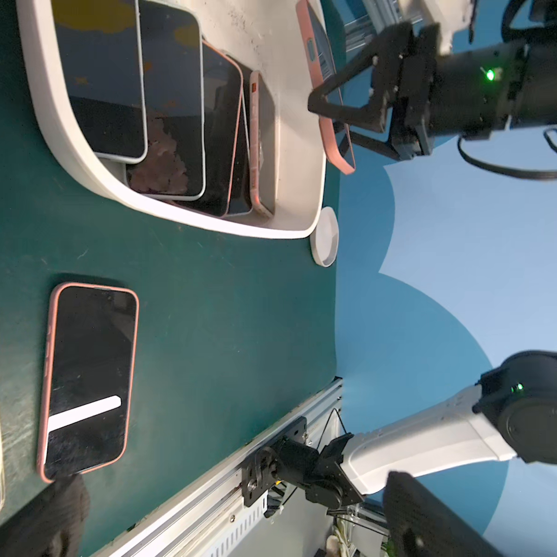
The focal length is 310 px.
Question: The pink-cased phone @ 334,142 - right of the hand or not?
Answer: yes

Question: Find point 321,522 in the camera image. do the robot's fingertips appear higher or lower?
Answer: higher

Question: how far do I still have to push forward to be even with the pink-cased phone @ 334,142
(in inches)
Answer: ~9.8 in

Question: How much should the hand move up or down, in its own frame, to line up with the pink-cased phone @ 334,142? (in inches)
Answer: up by 3.0 in

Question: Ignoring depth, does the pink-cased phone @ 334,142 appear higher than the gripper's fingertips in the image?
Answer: yes

